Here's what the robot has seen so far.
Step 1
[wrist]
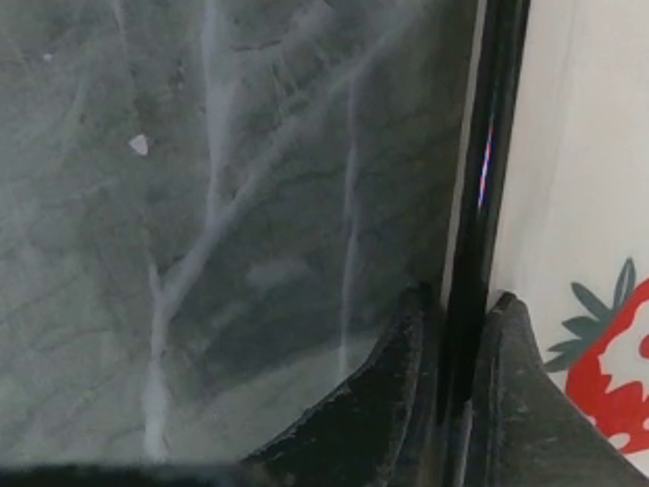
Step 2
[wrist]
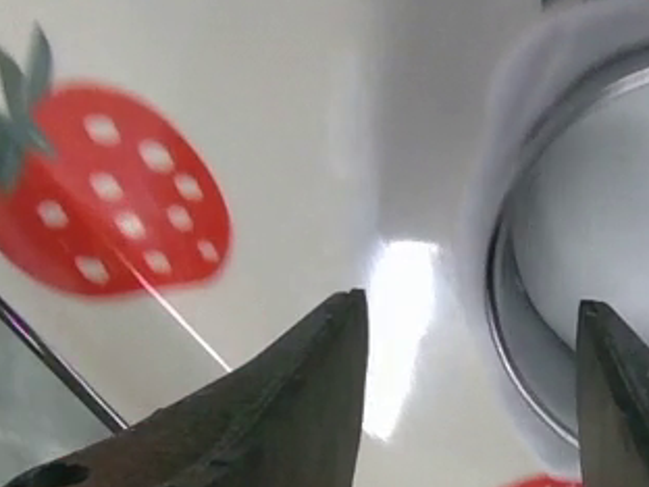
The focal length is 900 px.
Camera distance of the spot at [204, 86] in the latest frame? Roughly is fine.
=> 19 cm
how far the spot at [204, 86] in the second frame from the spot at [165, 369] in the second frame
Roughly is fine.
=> 7 cm
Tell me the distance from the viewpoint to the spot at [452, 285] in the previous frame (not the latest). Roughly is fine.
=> 14 cm
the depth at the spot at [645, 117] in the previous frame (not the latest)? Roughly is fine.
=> 15 cm
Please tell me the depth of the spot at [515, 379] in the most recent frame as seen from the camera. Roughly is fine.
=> 19 cm
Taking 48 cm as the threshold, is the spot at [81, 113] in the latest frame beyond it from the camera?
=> no
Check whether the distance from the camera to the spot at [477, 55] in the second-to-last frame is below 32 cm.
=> yes
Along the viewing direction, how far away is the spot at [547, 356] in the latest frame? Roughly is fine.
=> 19 cm
